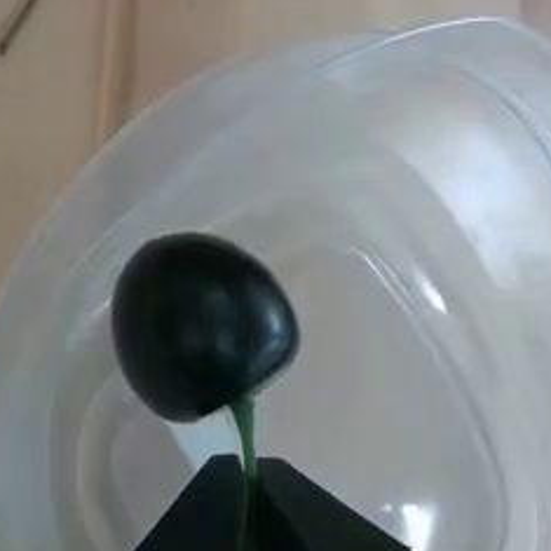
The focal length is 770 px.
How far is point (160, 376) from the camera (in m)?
0.106
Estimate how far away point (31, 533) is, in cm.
13.8
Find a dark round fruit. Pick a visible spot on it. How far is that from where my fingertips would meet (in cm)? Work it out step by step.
Where the fingertips would meet: at (267, 489), depth ≈ 10.9 cm
Dark round fruit: at (202, 324), depth ≈ 10.2 cm
Forward = object depth - fingertip depth = 10.2 - 10.9 = -0.7 cm
Right of the fingertips ≈ -0.9 cm
Down from the fingertips ≈ -2.3 cm
Total distance = √(forward² + right² + down²) = √((-0.7)² + (-0.9)² + (-2.3)²) = 2.6 cm
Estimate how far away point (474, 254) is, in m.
0.219
